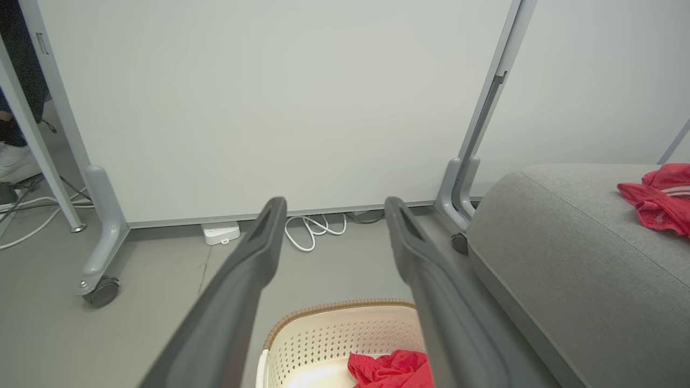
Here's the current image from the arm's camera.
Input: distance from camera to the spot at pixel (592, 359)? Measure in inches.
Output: 15.0 in
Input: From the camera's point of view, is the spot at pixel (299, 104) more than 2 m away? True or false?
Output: false
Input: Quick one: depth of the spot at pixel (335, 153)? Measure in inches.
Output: 27.6 in
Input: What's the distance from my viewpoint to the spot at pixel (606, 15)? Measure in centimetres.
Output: 67.0 cm
